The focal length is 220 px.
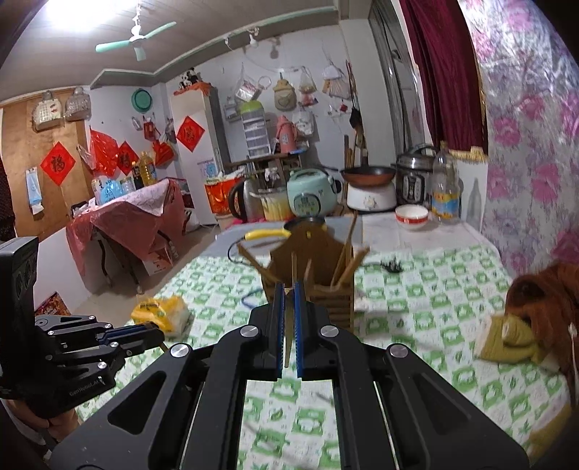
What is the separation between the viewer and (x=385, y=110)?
1.84 meters

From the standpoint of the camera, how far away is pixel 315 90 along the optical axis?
205.8 cm

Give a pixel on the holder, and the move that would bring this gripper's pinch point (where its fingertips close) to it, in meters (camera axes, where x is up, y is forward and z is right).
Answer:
(325, 289), offset (-0.051, 0.196, 0.053)

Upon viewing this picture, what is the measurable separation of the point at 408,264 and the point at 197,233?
99.28 inches

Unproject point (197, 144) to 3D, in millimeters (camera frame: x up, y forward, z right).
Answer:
(1002, 2259, -1057)

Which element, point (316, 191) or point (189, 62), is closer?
point (316, 191)

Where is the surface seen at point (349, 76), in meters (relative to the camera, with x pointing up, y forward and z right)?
(1.629, 1.873, 0.621)

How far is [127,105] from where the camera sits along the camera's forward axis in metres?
1.92

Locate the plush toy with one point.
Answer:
(532, 310)

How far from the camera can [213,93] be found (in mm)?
2219

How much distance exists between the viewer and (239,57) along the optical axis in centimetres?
202.7

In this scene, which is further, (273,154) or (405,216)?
(273,154)

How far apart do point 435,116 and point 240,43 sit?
2294 millimetres

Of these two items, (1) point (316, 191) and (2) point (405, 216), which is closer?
(2) point (405, 216)

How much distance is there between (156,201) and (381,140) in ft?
7.14

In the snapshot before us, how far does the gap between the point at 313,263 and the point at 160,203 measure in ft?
5.62

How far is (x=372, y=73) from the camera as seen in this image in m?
1.69

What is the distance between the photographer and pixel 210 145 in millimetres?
2239

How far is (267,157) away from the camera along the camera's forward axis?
2078 mm
